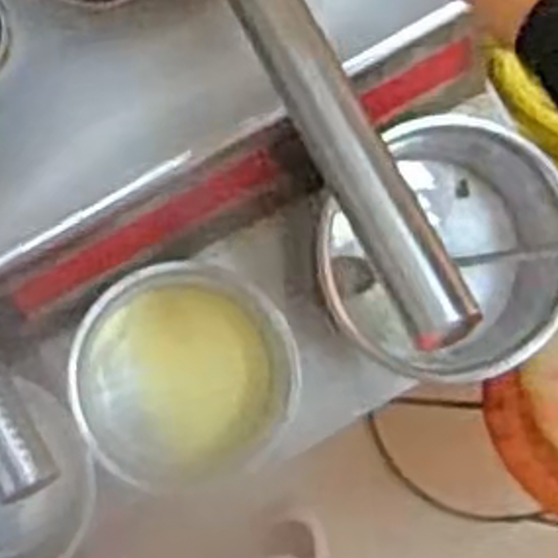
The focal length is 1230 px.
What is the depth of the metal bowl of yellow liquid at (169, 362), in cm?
76.6
